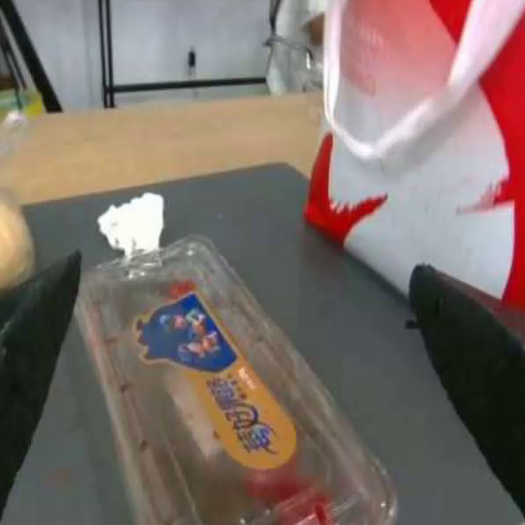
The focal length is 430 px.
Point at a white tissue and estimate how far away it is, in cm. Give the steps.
Position in the image: (133, 225)
Endpoints: (106, 237), (162, 217)
Size in the image = sqrt((162 - 106)^2 + (237 - 217)^2) = 59 px
True size ≈ 5.3 cm
Depth = focal length * true size / size in the image = 430 * 5.3 / 59 = 38.6 cm
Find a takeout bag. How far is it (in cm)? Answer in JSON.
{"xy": [477, 155], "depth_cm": 24.6}
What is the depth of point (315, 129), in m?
0.710
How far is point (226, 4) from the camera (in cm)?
324.1
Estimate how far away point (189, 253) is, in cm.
39.3
